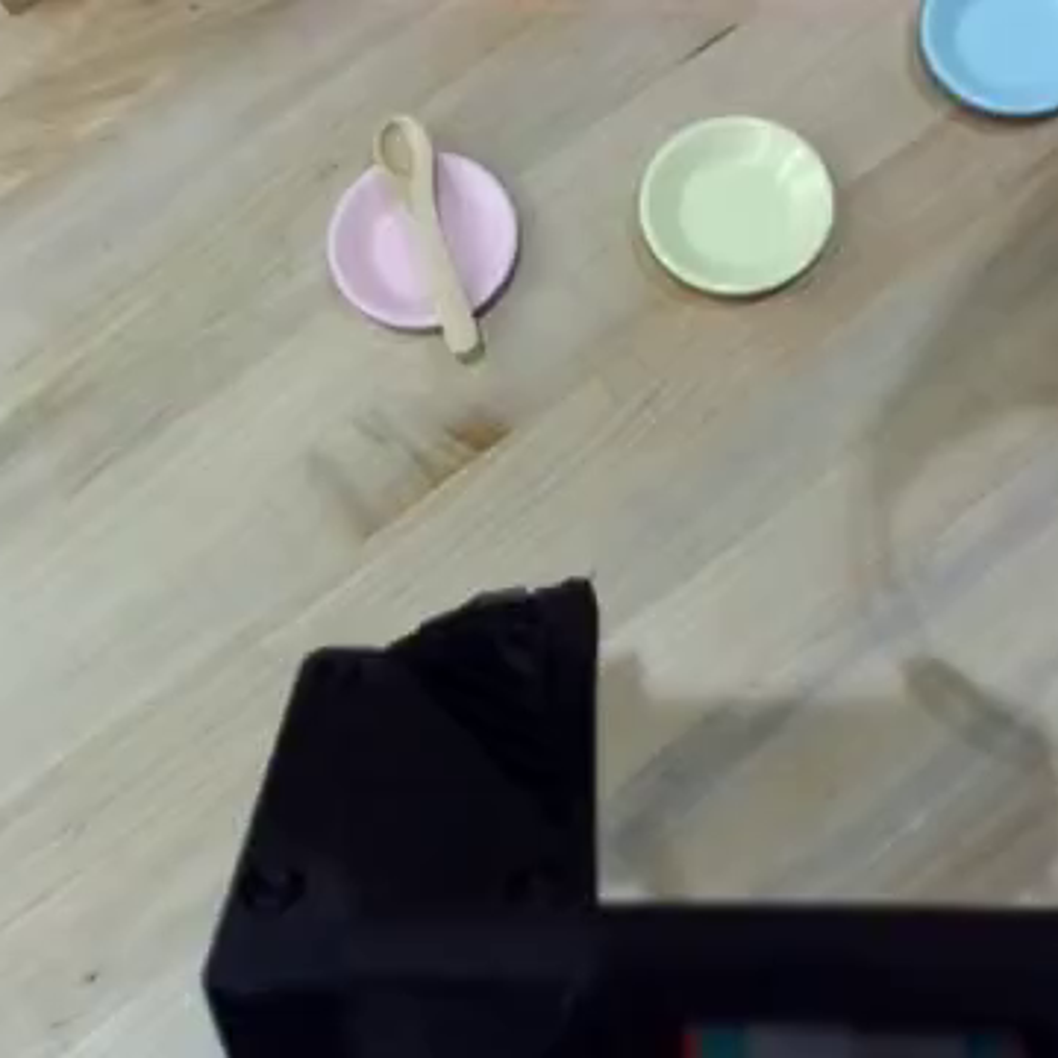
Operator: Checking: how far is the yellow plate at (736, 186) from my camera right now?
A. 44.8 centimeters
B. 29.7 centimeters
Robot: A.
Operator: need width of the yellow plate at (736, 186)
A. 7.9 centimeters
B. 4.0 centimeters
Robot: A.
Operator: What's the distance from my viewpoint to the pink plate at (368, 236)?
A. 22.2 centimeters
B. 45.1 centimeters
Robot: B.
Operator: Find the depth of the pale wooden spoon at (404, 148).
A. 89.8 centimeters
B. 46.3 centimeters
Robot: B.
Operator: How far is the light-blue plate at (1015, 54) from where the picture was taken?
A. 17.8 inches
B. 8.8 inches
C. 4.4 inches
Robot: A.
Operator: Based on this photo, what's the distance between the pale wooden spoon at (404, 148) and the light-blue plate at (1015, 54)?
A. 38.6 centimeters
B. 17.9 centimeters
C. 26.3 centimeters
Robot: C.
